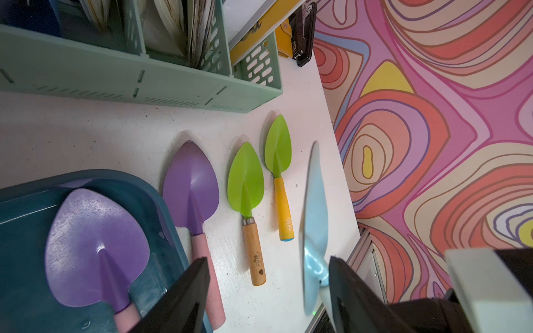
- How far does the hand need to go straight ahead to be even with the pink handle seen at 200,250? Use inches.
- That'd be 4.0 inches.
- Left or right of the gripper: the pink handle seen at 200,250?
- It's left for the pink handle seen at 200,250.
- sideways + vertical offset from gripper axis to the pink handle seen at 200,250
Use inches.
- The in-plane displacement from the gripper axis to the pink handle seen at 200,250 amounts to 3.3 inches left and 4.3 inches down.
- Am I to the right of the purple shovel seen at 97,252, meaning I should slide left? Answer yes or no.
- Yes
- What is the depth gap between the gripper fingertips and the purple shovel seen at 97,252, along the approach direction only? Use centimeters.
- Still 6.1 centimeters.
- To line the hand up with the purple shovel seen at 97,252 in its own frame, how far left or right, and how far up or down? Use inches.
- The gripper should go 6.4 inches left and 2.5 inches down.
